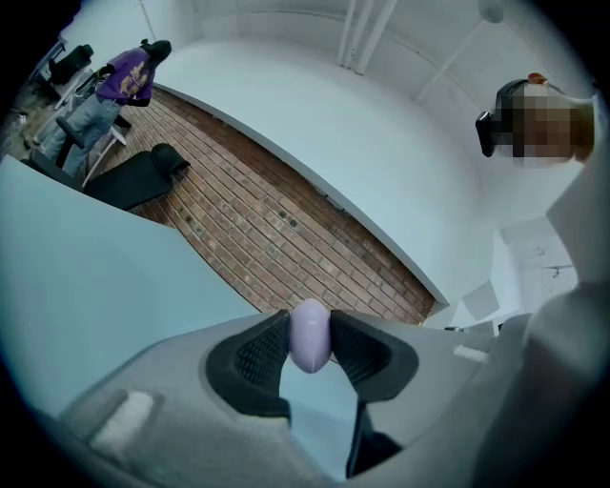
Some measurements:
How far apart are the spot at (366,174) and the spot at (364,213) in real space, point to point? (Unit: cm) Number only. 21.4
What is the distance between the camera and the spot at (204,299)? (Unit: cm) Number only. 39.0
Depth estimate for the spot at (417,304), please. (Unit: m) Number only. 0.735
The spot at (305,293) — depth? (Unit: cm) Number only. 66.6
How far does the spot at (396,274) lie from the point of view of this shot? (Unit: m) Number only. 0.743
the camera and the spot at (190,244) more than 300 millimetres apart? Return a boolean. True
